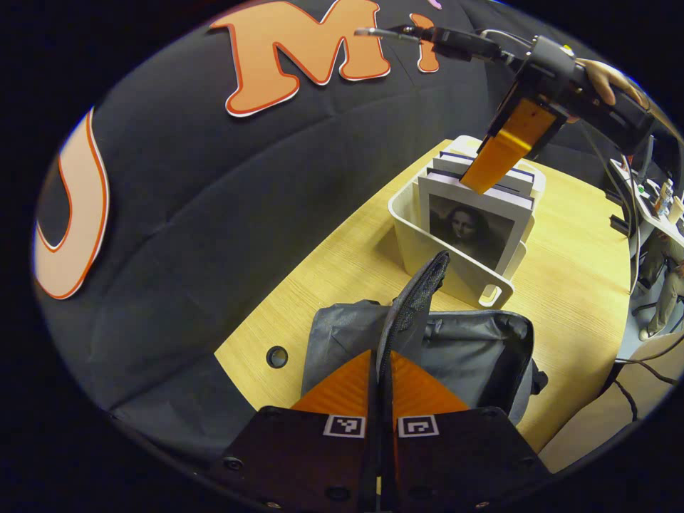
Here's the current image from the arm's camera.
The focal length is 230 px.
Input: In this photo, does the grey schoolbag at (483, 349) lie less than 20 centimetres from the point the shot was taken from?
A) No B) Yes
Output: A)
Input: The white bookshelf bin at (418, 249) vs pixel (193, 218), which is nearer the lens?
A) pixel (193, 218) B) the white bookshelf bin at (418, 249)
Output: A)
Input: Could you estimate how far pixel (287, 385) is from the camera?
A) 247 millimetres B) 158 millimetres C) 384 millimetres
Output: C)
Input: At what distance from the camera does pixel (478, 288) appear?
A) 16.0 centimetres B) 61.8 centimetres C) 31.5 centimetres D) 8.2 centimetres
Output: C)
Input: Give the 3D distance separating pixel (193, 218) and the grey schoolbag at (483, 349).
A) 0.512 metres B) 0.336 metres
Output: A)
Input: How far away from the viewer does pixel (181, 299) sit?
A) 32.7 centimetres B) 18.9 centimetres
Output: A)
